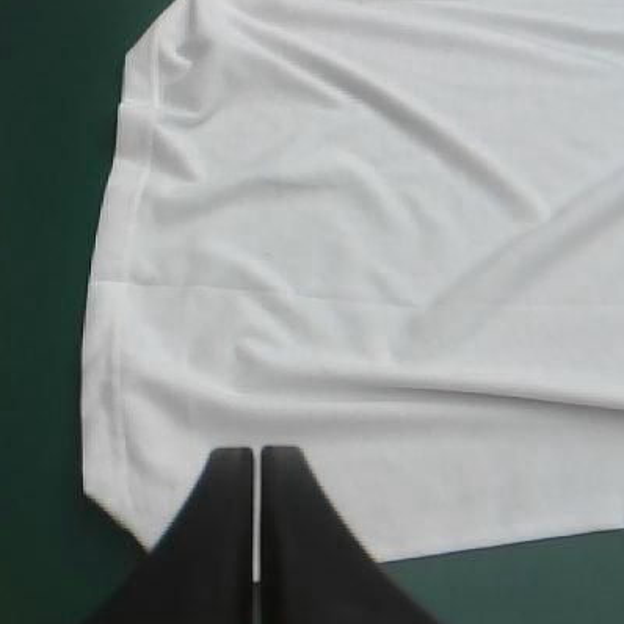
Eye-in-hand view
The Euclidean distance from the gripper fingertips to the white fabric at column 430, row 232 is 33.7 cm.
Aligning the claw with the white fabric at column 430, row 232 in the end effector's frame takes 9.9 cm to the right and 4.9 cm down.
